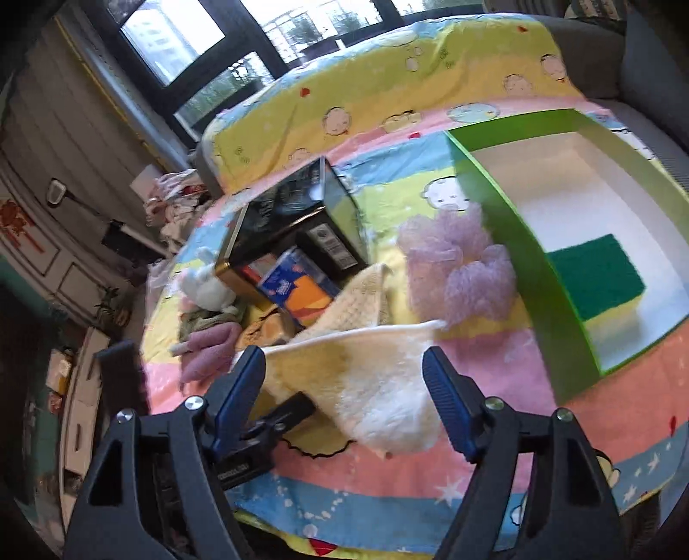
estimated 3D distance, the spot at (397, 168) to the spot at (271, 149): 39 cm
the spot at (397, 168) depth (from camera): 37 cm
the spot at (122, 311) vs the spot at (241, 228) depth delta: 137 cm
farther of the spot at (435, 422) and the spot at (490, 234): the spot at (490, 234)
